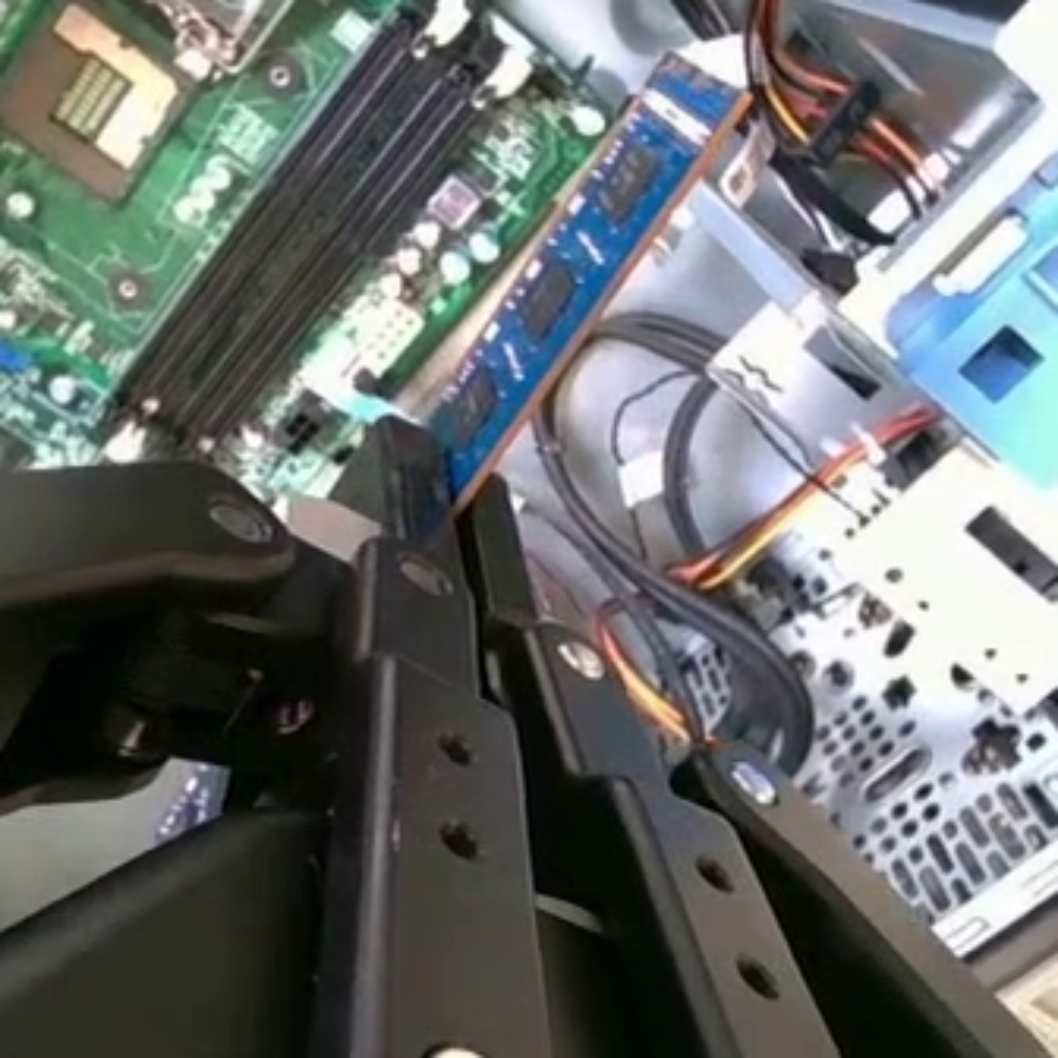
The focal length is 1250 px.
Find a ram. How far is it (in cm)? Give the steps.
Pixel: (587, 266)
Edges: (451, 455), (708, 74)
Apparent size = √((708 − 451)² + (455 − 74)²) = 460 px
Actual size ≈ 5.3 cm
Depth = focal length × actual size ÷ apparent size = 1250 × 5.3 ÷ 460 = 14.4 cm
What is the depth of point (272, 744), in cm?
10.8
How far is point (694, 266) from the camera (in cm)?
37.4
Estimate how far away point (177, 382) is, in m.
0.37
